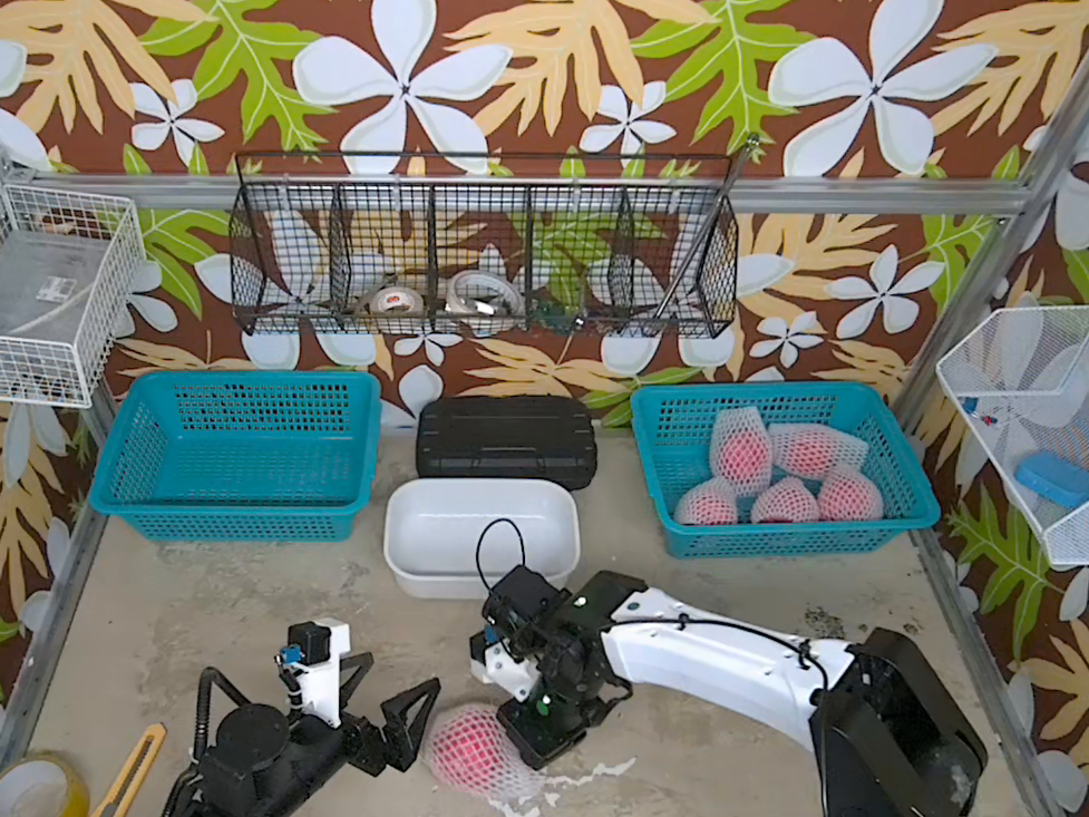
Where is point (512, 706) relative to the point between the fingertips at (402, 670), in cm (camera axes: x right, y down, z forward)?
10.8, 3.1, -2.0
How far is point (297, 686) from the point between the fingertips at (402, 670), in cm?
13.6
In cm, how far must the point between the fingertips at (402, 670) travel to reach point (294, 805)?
17.0
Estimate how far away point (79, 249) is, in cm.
95.4
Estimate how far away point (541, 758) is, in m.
0.764
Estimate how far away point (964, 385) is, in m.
1.079
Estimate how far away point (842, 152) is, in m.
0.932
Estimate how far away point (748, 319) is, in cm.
111.7
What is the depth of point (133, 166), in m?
0.942
